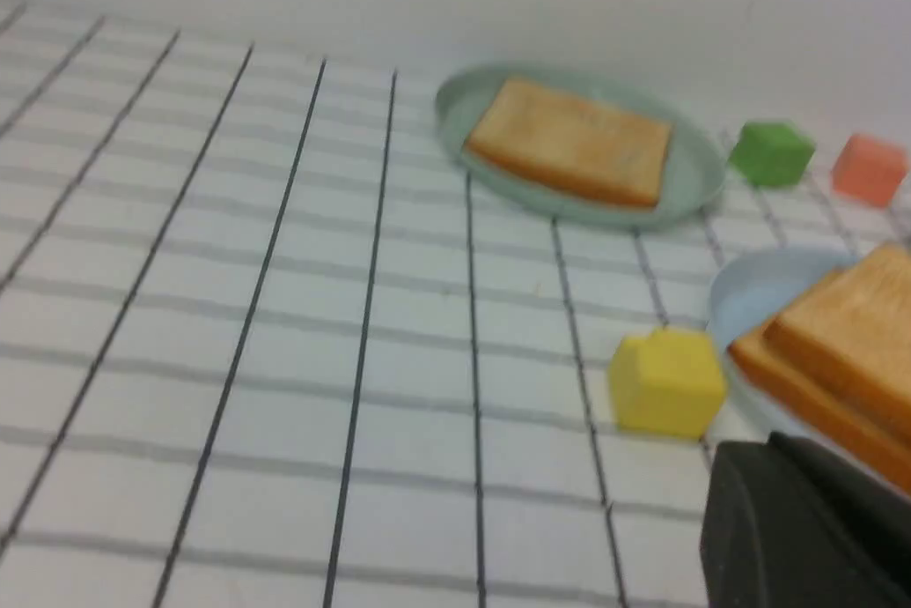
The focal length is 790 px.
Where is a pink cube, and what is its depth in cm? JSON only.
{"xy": [871, 166], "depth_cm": 53.8}
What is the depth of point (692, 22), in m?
0.56
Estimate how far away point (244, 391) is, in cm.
31.8
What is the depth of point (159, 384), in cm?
31.1
